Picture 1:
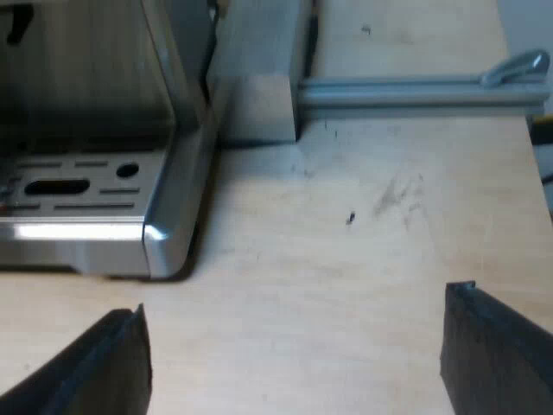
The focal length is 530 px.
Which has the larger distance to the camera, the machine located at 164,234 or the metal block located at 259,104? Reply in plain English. The farther one is the metal block.
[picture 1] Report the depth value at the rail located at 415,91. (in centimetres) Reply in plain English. I'd say 51.3 cm.
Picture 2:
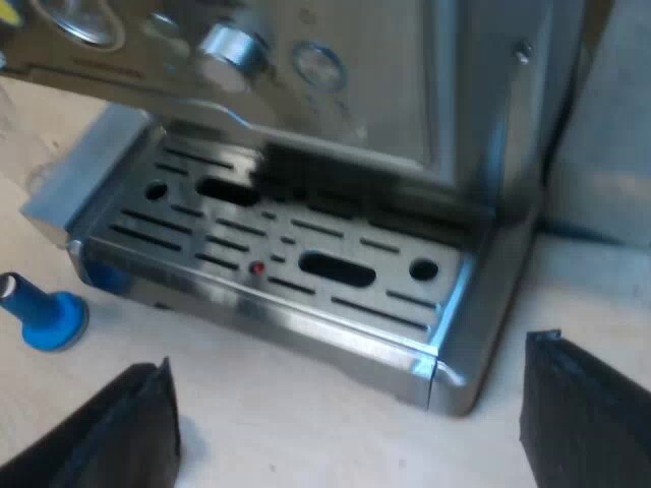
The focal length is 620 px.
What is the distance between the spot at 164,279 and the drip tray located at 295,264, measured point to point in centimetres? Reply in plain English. I'd say 9.6 cm.
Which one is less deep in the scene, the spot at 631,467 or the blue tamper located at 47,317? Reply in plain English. The spot at 631,467.
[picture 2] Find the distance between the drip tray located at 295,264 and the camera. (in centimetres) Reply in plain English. About 42.6 cm from the camera.
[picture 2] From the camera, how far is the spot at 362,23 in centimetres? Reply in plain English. Approximately 19.3 cm.
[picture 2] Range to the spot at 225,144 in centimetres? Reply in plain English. Maybe 49.6 cm.
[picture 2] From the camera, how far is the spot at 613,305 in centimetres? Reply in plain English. Roughly 42.7 cm from the viewpoint.
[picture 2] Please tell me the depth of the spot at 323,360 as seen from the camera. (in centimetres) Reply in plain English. That's 41.9 cm.
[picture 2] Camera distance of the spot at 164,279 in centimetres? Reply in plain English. About 44.3 cm.
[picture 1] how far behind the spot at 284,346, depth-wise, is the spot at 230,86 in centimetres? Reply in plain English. Depth difference is 9.4 cm.
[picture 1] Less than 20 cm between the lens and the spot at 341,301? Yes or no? no
